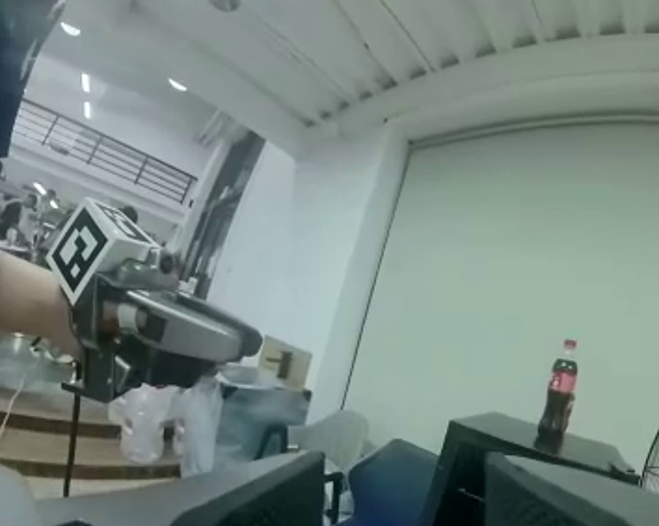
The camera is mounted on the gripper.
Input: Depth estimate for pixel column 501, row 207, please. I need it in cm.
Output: The z-distance from the camera to pixel column 501, row 207 is 125.1 cm.
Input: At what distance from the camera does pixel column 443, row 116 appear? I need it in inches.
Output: Pixel column 443, row 116 appears at a camera distance of 62.3 in.
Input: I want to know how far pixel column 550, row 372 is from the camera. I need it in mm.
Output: From the lens, pixel column 550, row 372 is about 821 mm away.
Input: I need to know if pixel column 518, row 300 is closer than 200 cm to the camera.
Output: Yes
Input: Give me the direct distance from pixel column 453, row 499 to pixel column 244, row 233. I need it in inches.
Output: In the real scene, pixel column 453, row 499 and pixel column 244, row 233 are separated by 118.4 in, point to point.
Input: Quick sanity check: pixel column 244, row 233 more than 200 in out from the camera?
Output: No
